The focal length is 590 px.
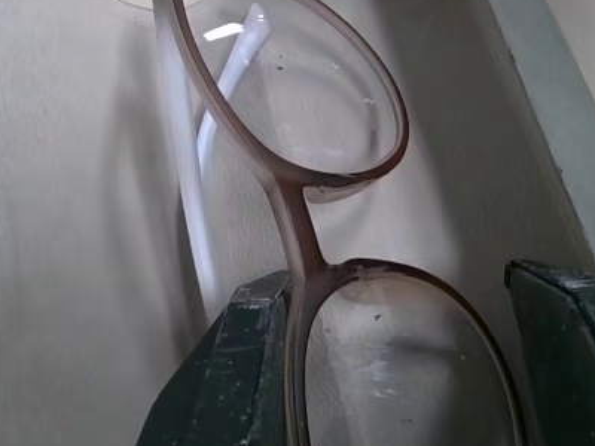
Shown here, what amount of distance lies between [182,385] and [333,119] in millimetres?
71

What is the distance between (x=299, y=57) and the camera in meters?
0.13

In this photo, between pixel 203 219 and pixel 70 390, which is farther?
pixel 203 219

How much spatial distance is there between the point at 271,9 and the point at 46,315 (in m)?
0.08

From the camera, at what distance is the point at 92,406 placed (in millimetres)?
95

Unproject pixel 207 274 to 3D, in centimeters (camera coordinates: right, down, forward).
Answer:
(-1.8, 1.0, 12.2)

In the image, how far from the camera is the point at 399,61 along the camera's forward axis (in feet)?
0.46

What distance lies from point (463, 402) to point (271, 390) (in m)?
0.05

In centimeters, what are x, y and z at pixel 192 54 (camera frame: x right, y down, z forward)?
(-2.0, -3.3, 11.4)

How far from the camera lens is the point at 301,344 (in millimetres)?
106

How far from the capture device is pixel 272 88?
129 millimetres

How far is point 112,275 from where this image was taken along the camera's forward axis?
0.396 ft

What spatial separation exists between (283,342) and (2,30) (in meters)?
0.08

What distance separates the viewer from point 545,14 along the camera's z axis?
4.37 inches

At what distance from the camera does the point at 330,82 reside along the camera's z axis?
5.09 inches

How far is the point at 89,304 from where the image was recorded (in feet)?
0.37

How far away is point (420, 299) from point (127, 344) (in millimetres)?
56

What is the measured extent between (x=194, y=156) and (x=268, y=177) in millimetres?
18

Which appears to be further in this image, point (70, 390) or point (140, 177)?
point (140, 177)

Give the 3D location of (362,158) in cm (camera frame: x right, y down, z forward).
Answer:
(1.4, -1.4, 12.6)
